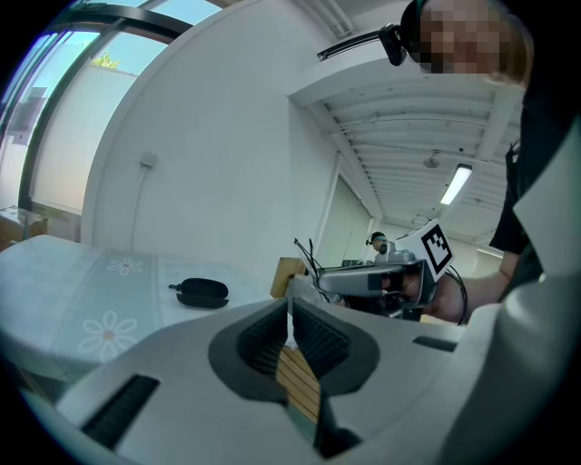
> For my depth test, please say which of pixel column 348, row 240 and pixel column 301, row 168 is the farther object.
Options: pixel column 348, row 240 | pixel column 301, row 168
pixel column 348, row 240
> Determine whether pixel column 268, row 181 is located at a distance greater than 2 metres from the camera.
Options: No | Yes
No
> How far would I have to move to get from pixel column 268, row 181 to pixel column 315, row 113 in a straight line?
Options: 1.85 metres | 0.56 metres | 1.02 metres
1.02 metres
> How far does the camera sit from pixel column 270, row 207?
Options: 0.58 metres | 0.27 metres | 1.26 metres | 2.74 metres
1.26 metres
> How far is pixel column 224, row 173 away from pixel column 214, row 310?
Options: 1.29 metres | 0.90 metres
0.90 metres
